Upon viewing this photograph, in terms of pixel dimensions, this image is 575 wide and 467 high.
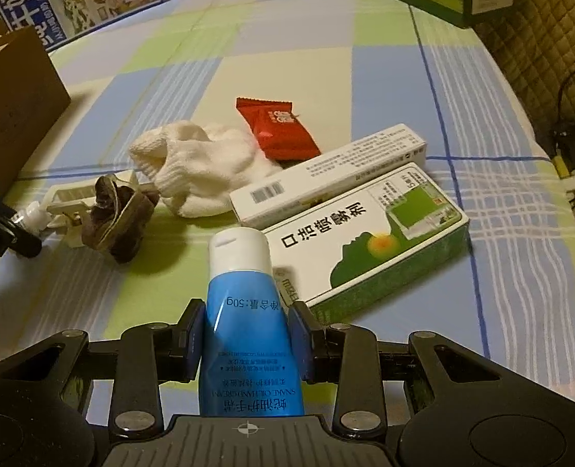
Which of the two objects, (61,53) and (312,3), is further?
(61,53)

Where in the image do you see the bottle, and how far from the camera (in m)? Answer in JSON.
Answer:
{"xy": [35, 217], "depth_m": 0.247}

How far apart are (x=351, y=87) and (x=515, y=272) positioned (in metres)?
0.215

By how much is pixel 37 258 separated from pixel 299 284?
21.7 centimetres

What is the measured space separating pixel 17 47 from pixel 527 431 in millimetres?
466

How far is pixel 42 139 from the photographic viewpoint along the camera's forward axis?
36.4cm

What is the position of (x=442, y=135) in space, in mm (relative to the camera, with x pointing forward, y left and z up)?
(279, -123, 75)

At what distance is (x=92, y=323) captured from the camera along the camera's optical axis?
222mm

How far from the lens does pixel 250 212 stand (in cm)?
21.1

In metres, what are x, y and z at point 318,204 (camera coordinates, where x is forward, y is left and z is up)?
(0.217, -0.018, 0.016)

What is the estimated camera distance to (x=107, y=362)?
0.083 m

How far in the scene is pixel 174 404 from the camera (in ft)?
0.595

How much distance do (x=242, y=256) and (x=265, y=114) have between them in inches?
6.56

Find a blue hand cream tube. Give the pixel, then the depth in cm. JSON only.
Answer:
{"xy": [243, 315], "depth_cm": 12.4}

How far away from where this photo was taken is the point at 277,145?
0.264 meters

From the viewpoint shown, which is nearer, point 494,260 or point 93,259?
point 494,260

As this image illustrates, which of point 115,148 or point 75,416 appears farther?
point 115,148

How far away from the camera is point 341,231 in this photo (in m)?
0.205

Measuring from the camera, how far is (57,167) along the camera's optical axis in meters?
0.328
